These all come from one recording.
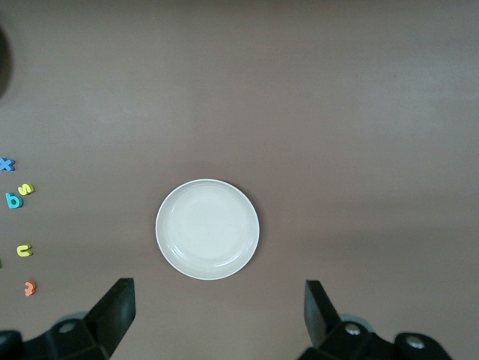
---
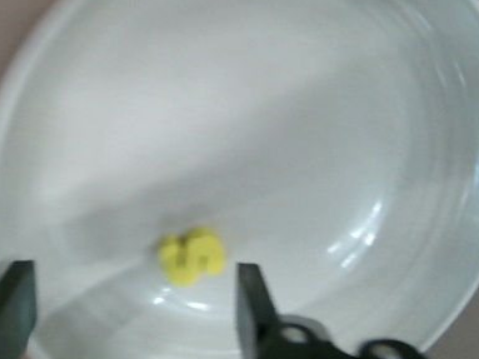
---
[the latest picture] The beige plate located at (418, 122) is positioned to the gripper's right.
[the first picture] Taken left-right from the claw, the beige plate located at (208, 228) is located 52 millimetres left.
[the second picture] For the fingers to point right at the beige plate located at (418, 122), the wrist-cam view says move up.
